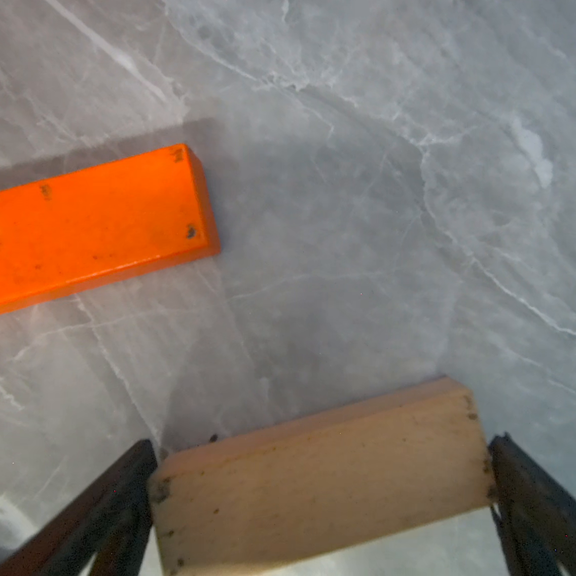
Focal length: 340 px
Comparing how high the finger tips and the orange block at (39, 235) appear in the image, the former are lower.
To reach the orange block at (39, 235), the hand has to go left.
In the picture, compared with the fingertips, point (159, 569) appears lower.
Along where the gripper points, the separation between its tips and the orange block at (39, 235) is 2.5 centimeters.
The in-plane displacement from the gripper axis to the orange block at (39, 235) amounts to 8.1 centimeters to the left and 5.2 centimeters up.
